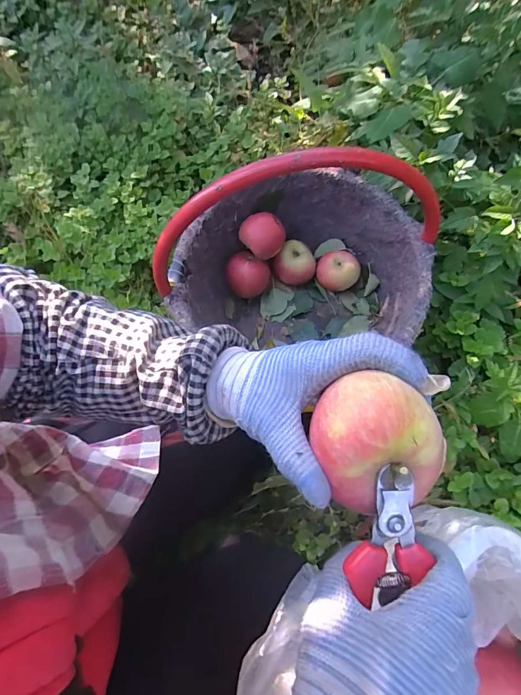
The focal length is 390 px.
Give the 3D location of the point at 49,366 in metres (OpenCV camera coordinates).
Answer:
(-0.168, 0.015, 0.309)

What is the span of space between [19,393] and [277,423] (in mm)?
213

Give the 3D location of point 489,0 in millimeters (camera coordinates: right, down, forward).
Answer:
(400, -605, 661)

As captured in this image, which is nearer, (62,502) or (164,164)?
(62,502)

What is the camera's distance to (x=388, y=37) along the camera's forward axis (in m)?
0.64

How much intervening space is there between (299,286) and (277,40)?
637 millimetres

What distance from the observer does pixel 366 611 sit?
0.699ft

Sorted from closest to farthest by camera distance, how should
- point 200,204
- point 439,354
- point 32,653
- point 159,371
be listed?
point 32,653
point 159,371
point 200,204
point 439,354

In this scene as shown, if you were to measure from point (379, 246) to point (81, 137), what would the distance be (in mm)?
657

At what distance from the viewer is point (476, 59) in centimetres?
53.1

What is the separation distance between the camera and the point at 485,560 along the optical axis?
0.34 metres

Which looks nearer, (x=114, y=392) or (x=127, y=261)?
(x=114, y=392)

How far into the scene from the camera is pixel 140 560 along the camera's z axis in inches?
21.86

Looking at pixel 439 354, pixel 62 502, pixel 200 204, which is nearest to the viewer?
pixel 62 502

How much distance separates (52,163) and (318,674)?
87.2 centimetres

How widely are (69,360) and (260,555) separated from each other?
1.291 feet

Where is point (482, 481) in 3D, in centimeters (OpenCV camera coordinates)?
(31.1, 18.7, 54.2)

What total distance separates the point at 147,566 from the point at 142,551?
0.02 meters

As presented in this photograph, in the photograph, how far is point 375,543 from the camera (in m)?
0.22

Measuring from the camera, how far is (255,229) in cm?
65.7

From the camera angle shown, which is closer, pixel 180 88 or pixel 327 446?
pixel 327 446

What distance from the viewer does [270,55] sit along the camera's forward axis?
3.018 feet

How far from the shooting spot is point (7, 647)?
0.18m
